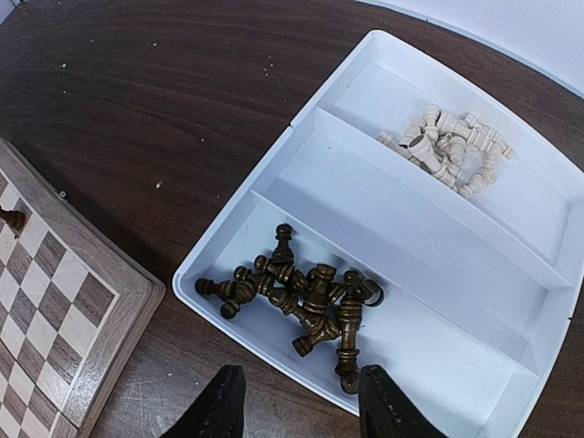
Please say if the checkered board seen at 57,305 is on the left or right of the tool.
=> left
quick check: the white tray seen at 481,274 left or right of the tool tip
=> right
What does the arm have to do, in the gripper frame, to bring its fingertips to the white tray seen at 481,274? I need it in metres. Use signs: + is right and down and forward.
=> [0.147, 0.042, 0.117]
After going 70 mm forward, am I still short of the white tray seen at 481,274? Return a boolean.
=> true
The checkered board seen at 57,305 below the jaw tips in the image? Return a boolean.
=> false
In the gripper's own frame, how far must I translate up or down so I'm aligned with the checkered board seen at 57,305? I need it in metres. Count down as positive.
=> 0.051
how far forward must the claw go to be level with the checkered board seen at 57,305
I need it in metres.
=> 0.080
